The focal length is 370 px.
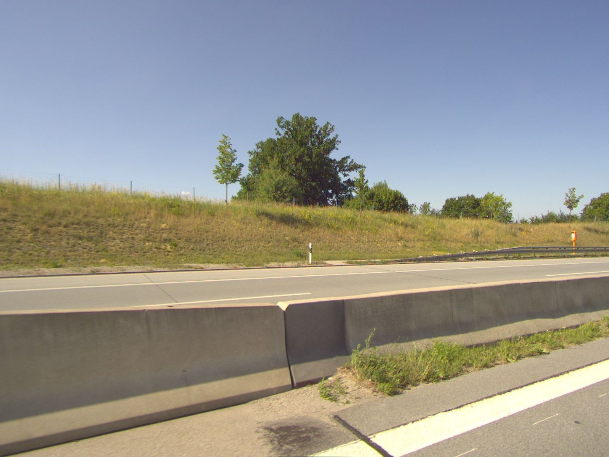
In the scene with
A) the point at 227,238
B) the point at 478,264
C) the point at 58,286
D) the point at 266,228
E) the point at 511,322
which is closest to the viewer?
the point at 511,322

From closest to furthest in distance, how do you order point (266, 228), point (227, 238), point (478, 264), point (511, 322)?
point (511, 322) → point (478, 264) → point (227, 238) → point (266, 228)

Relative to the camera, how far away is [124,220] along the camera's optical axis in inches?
801

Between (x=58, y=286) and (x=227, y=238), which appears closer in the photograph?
(x=58, y=286)

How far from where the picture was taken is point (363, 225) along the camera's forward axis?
28.2 metres

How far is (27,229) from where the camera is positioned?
17.4 metres

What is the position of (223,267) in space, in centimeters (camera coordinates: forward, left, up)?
(1629, 348, -161)

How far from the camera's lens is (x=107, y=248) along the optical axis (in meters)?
17.9

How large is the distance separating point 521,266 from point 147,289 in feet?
57.6

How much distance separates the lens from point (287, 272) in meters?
14.2

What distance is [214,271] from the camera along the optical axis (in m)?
14.1

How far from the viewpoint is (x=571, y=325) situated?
5.85 meters

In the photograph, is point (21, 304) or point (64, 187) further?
point (64, 187)

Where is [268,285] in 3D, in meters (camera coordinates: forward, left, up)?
(10.96, 1.06, -1.61)

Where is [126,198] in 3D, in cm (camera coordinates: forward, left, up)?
(2292, 1079, 177)

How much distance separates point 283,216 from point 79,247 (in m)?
12.8

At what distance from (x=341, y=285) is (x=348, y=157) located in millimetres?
57404

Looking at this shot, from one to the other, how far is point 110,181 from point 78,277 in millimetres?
16742

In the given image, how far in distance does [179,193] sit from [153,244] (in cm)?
798

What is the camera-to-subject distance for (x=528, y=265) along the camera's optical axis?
19.4 metres

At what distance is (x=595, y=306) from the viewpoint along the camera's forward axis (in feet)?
22.0

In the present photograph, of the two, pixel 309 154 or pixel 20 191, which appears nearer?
pixel 20 191

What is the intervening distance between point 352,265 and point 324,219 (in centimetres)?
1021
